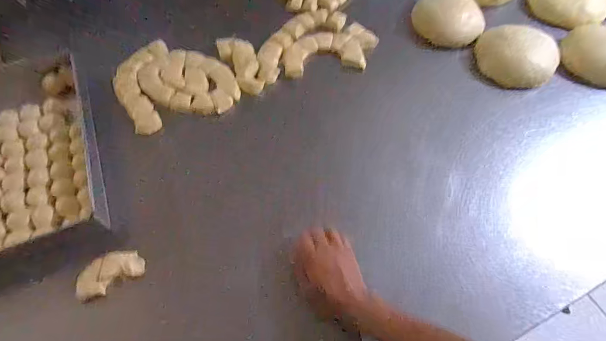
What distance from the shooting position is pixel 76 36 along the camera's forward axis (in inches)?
38.03

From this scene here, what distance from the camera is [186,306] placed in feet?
1.895

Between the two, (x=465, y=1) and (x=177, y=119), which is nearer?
(x=177, y=119)

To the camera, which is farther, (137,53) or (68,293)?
(137,53)

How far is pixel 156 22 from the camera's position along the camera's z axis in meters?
1.142

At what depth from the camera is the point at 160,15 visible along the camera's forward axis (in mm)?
1136

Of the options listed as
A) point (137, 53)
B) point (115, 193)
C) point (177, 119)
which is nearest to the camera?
point (115, 193)

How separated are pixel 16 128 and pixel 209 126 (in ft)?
1.153

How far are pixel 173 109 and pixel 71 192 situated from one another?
0.781 ft

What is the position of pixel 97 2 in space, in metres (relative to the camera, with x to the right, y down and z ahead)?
(-0.586, -0.477, 0.964)

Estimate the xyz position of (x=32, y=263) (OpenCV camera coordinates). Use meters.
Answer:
(-0.399, 0.137, 0.498)

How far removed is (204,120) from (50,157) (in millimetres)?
277

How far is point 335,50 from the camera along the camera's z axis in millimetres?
803

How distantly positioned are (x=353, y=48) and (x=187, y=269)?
23.52 inches

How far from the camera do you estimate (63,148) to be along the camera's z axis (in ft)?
2.031

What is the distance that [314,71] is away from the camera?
778 millimetres

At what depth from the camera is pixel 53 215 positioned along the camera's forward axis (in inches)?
21.84

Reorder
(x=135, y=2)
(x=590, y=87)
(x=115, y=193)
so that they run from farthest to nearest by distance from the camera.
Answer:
1. (x=135, y=2)
2. (x=590, y=87)
3. (x=115, y=193)

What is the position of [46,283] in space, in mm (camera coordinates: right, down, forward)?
(-382, 168, 504)

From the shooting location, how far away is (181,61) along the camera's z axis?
75.2 cm

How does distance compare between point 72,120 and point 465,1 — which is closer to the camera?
point 72,120

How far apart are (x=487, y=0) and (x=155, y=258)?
3.435ft

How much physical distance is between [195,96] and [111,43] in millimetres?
568
